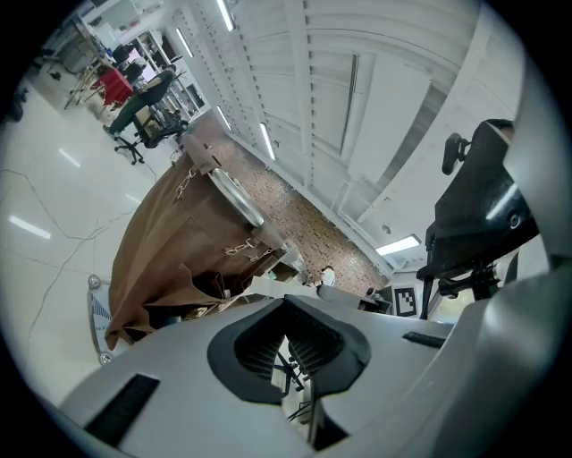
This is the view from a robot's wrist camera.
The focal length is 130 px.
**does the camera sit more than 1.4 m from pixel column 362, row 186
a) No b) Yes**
b) Yes

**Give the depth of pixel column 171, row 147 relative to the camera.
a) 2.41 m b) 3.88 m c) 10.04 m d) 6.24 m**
a) 2.41 m

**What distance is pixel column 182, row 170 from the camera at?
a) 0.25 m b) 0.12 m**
a) 0.25 m

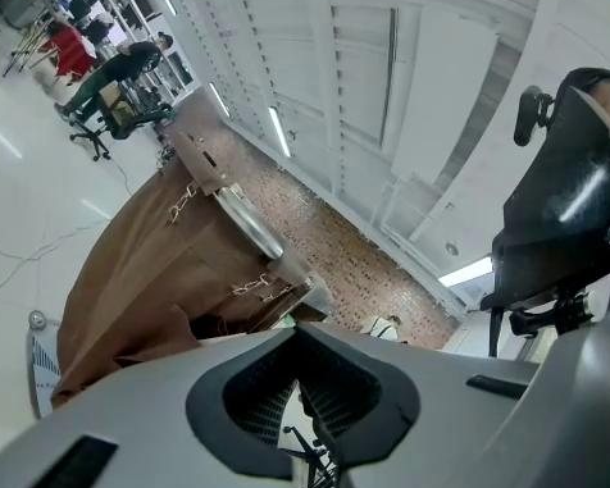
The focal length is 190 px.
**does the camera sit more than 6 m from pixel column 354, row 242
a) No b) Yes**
a) No

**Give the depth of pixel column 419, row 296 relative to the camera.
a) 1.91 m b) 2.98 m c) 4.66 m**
b) 2.98 m

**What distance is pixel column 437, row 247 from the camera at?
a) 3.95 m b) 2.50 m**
b) 2.50 m

